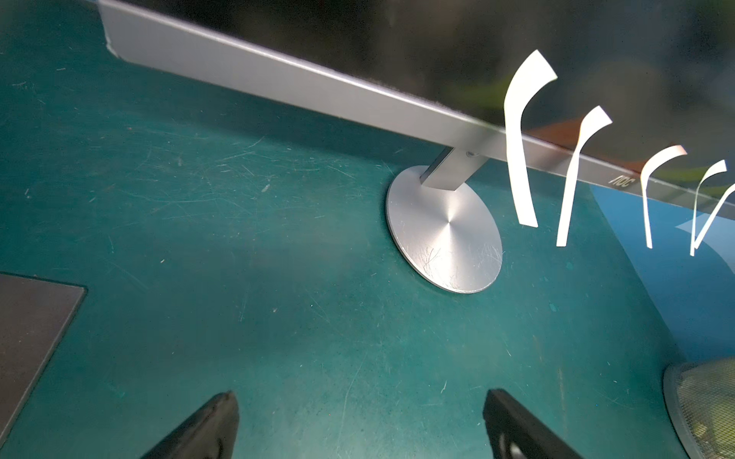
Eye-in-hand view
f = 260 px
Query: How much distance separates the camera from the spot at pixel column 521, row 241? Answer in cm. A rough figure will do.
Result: ~42 centimeters
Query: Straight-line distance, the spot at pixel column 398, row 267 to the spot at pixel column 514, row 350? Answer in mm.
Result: ~183 millimeters
